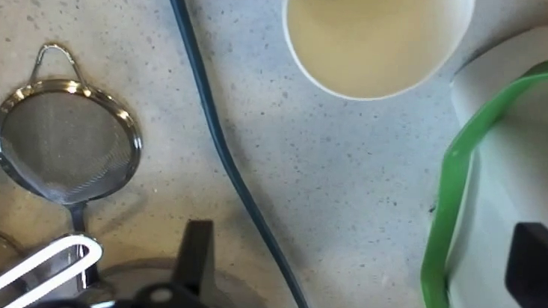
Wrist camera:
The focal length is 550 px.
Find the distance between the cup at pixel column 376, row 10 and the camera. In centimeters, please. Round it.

33 centimeters.

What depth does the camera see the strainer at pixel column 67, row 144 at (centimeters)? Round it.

38 centimeters.

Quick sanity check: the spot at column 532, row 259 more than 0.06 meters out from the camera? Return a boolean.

True

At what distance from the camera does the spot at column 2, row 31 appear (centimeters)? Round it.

34 centimeters.

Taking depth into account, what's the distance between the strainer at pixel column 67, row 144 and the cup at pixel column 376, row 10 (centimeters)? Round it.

22 centimeters.

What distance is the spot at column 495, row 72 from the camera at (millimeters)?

342 millimeters.

